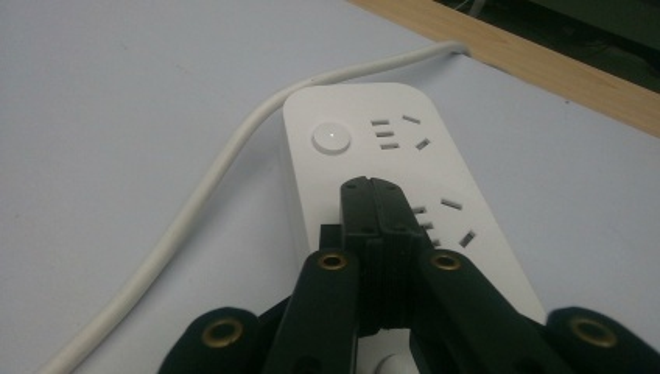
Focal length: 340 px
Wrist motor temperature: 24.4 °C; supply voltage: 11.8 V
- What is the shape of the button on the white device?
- The button is round.
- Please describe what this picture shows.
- A dark robotic gripper is positioned over a white power strip with a white cable, which lies on a pale surface with a wood-coloured edge.
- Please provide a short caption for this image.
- Gripper above a white power strip
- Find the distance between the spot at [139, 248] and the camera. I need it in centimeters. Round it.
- 13 cm
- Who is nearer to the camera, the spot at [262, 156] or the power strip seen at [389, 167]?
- the power strip seen at [389, 167]
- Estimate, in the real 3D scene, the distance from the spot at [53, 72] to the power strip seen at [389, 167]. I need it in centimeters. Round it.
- 19 cm
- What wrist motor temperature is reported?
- 24.4 °C
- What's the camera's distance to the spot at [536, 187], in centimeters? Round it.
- 18 cm
